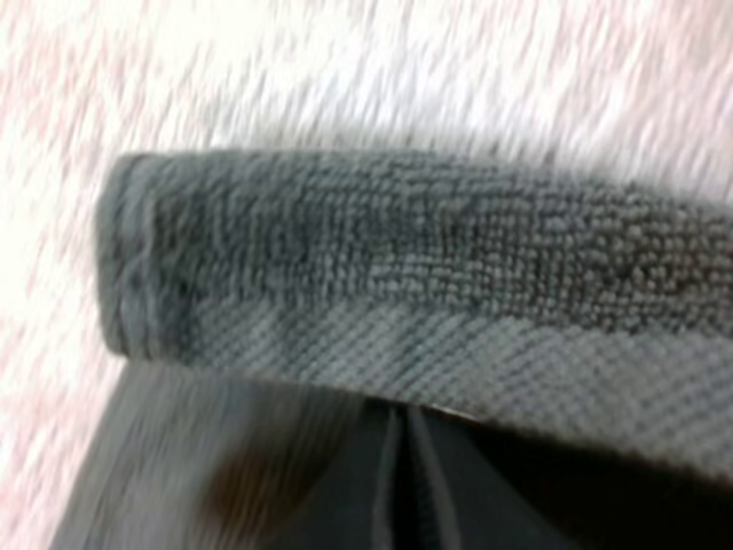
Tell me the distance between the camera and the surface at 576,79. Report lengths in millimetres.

approximately 121 millimetres

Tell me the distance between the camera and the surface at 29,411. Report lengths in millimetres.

approximately 175 millimetres

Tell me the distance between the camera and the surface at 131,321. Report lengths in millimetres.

approximately 124 millimetres

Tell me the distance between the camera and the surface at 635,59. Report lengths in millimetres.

approximately 117 millimetres

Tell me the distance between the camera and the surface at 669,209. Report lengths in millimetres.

approximately 99 millimetres

